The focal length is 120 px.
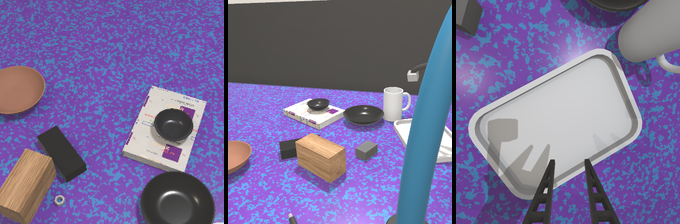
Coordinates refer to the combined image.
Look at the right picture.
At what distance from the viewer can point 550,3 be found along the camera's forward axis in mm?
176

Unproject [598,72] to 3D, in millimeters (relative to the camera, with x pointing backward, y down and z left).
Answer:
(-199, -63, -49)

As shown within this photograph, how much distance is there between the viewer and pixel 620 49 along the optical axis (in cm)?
19.8

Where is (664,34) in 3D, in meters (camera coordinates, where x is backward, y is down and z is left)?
(-0.131, -0.082, -0.101)

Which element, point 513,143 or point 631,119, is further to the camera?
point 631,119

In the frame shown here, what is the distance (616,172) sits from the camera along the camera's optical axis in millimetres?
236

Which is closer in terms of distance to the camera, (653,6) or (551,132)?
(653,6)

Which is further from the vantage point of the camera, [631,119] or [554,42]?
[631,119]

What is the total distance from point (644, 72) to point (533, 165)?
0.25 m

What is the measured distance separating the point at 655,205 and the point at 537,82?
0.34 m

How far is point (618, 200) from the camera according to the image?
24.7 cm

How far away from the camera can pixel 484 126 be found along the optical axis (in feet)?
0.60

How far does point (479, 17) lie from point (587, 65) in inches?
6.25

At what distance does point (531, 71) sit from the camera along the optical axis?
18.6 cm

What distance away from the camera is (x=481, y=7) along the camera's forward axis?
16.1 centimetres

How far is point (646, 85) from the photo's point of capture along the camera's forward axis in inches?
8.60

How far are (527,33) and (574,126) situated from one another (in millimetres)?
156
